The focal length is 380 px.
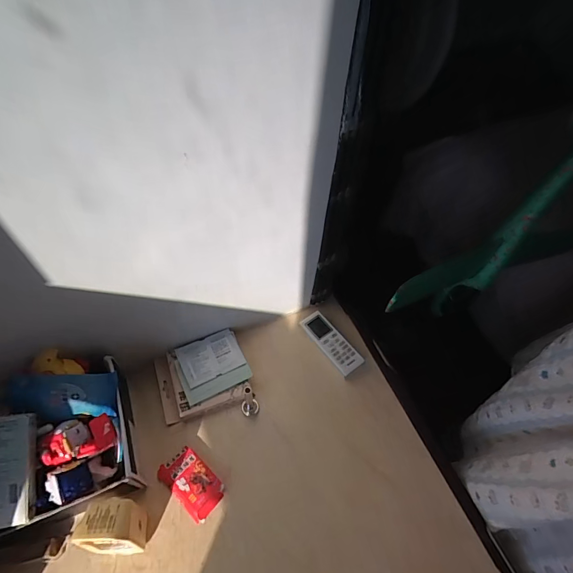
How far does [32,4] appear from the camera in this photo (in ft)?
0.74

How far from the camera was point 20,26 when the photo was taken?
0.757ft

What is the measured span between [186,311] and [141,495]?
0.26 meters

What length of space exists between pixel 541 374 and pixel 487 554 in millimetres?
238

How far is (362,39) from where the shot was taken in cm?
32.3

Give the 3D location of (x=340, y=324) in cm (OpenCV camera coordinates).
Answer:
(9.7, 6.8, 67.8)

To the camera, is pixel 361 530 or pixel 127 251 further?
pixel 361 530

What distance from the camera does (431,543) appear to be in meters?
0.49

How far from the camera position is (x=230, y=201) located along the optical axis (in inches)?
16.75

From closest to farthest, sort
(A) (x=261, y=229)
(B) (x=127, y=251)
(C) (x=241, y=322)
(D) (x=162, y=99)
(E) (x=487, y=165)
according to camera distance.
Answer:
(D) (x=162, y=99) < (B) (x=127, y=251) < (A) (x=261, y=229) < (C) (x=241, y=322) < (E) (x=487, y=165)

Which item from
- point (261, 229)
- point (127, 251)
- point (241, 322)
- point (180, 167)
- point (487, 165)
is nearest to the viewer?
point (180, 167)

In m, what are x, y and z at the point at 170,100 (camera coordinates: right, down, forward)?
(-0.089, -0.143, 0.290)

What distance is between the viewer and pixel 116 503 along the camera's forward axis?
0.43 meters

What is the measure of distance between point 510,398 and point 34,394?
2.020ft

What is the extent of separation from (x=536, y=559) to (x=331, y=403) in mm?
311

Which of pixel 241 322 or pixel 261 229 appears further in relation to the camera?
pixel 241 322

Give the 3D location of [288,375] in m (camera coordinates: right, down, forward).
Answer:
(0.003, 0.144, 0.609)

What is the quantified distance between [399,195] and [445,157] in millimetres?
158

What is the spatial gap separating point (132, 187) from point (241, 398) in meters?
0.35

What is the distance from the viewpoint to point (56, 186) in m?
0.33

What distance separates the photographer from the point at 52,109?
0.28 m

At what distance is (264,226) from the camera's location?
0.48 meters

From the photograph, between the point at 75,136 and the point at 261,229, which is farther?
the point at 261,229
